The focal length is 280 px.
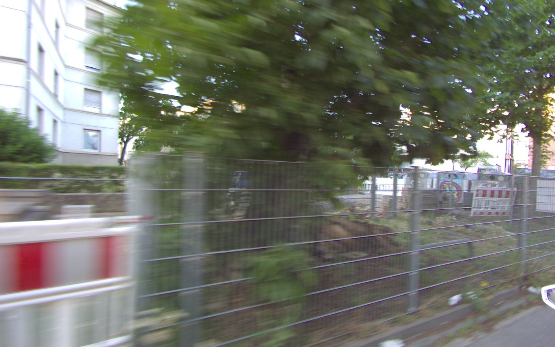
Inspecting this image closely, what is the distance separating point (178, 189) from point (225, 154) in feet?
1.24

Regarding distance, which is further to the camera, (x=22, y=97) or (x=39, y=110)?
(x=39, y=110)

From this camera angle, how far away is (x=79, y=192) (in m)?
7.11

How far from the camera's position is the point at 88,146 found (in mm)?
22603

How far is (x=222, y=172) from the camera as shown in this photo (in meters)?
2.27

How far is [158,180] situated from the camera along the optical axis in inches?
75.4

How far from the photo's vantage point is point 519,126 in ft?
31.0

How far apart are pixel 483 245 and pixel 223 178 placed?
6423 millimetres

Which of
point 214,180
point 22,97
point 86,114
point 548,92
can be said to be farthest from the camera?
point 86,114

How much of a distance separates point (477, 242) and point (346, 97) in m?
5.85

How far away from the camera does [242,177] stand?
2.31 metres

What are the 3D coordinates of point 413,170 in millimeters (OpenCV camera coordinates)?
(1380, -47, 2940)

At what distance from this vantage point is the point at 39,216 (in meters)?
3.04

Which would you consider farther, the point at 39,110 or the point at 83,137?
the point at 83,137

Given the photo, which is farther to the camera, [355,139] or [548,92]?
[548,92]

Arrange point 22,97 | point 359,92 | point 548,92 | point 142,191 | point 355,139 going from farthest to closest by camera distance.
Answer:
point 22,97 > point 548,92 > point 355,139 > point 359,92 > point 142,191

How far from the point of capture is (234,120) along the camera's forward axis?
202 centimetres

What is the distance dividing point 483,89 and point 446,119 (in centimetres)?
46

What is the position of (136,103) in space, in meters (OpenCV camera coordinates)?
(-1.15, -0.56, 2.29)

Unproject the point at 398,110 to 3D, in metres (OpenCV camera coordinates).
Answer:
(0.94, -0.50, 2.25)

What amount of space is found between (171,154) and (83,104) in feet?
84.7

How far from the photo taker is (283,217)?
3.33 metres

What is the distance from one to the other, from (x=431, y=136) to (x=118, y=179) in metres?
7.75
